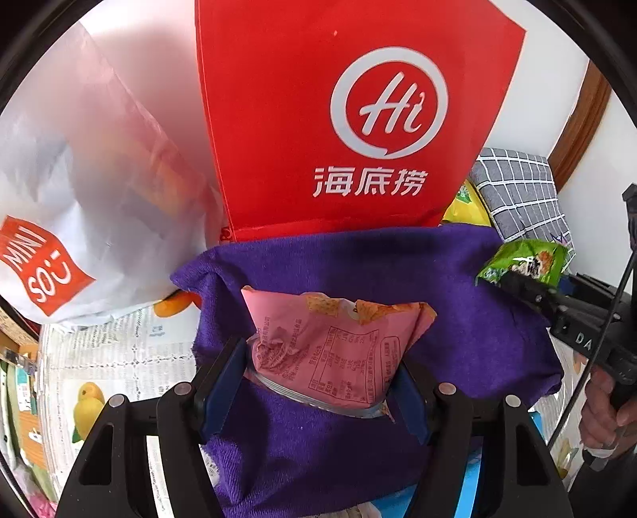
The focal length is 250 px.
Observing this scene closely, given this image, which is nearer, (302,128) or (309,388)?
(309,388)

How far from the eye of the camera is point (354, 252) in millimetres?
224

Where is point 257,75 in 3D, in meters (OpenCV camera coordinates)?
(-0.028, -0.102, 0.091)

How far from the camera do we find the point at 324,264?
22.0cm

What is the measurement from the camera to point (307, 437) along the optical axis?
0.149 metres

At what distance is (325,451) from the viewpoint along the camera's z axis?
0.467 ft

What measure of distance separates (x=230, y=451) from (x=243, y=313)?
11.1cm

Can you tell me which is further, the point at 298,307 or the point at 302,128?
the point at 302,128

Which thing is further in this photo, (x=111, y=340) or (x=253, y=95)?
(x=111, y=340)

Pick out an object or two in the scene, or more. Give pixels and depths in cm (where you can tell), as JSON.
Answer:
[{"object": "white plastic bag", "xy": [80, 179]}, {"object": "purple towel", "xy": [358, 271], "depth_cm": 22.8}, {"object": "pink snack packet", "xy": [330, 350], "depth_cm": 9.7}, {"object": "red paper bag", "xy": [338, 120], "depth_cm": 12.5}]

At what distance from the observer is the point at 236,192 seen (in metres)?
0.157

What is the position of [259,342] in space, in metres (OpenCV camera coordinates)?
(-0.023, 0.028, 0.100)

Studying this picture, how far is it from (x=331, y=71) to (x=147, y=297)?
0.213 m

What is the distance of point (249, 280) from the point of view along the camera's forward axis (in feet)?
0.672

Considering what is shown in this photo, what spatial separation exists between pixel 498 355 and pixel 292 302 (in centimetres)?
23.2

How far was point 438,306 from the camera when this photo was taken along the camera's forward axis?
0.218 m

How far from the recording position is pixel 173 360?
17.1cm

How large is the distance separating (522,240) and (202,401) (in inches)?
9.22
